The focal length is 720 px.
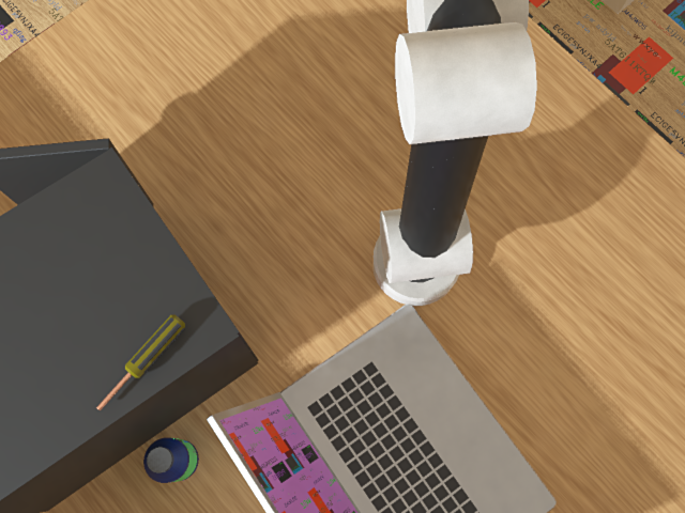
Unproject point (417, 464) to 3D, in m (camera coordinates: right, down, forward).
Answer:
(0.103, 0.284, 0.977)

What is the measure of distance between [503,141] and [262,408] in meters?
0.558

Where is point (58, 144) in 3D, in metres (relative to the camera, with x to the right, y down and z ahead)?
(-0.340, -0.134, 0.860)

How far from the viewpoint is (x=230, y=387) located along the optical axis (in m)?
1.013

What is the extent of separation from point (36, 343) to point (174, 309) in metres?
0.154

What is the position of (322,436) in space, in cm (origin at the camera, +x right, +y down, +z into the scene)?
(-2.7, 24.8, 98.5)

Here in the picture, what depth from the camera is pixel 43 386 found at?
78.1 centimetres

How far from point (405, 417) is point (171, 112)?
58.9 centimetres

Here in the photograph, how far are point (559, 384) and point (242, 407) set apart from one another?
457mm

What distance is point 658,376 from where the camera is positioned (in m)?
1.027

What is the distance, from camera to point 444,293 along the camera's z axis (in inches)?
40.30

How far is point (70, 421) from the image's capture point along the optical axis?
0.771m

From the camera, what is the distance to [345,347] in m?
1.019

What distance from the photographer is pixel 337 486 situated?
0.951 meters

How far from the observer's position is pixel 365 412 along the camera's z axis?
3.261ft

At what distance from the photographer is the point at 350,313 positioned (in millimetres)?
1045

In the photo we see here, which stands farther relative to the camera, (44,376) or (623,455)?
(623,455)

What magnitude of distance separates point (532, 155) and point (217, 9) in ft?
1.854

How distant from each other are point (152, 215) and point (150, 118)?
0.344 metres
